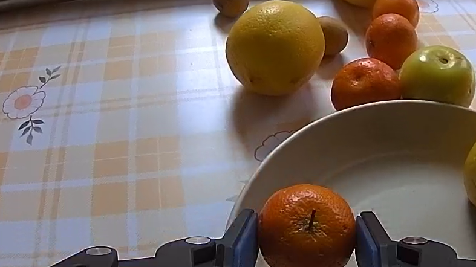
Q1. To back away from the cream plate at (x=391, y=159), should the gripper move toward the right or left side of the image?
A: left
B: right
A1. A

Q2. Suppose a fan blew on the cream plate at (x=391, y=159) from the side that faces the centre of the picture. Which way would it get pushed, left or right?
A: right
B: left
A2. A

